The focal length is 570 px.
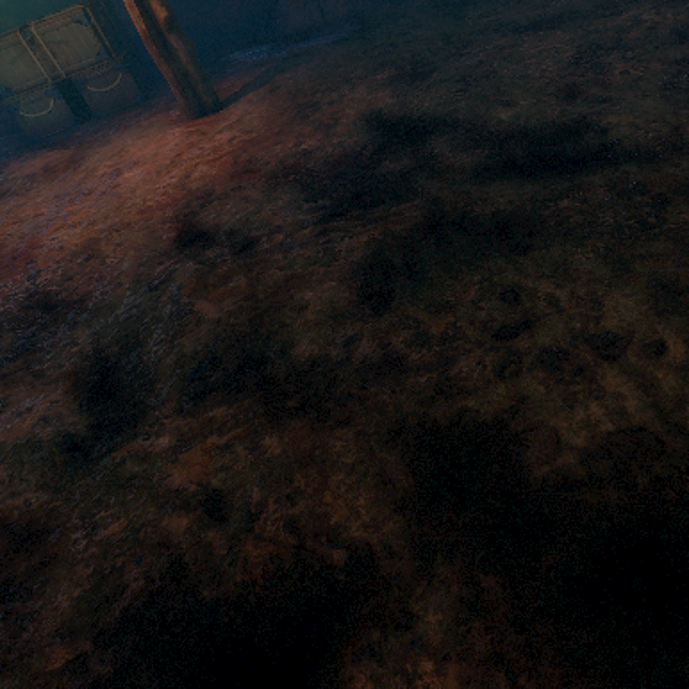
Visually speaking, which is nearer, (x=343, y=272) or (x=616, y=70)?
(x=343, y=272)

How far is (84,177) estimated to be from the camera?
8056mm

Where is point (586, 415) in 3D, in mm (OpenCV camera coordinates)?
(1074, 306, 2452)

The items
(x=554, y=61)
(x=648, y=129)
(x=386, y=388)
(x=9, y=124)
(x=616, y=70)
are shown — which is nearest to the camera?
(x=386, y=388)

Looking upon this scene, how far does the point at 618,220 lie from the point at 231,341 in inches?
103

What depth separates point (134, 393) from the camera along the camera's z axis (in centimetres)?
395

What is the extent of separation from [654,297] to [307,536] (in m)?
2.07

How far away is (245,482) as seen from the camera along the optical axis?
300 centimetres

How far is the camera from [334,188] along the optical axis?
17.4 feet

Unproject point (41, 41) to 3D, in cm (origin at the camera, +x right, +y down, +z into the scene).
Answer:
(-511, -520, 995)

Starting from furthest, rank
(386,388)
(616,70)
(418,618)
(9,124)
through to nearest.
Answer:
(9,124) > (616,70) > (386,388) > (418,618)

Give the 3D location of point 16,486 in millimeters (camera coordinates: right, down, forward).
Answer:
(-1870, 800, 3628)

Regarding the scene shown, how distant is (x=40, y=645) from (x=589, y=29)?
22.6 feet

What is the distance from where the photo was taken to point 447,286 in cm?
351

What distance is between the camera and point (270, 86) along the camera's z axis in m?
8.56

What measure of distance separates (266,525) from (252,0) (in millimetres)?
12982

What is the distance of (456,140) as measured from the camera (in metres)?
5.06

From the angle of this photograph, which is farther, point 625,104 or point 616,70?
point 616,70

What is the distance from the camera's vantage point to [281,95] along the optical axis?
26.5 feet

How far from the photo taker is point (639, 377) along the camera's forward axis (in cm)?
245

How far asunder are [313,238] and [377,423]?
6.61ft

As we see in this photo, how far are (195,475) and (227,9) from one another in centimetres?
1261

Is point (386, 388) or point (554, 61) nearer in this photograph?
point (386, 388)
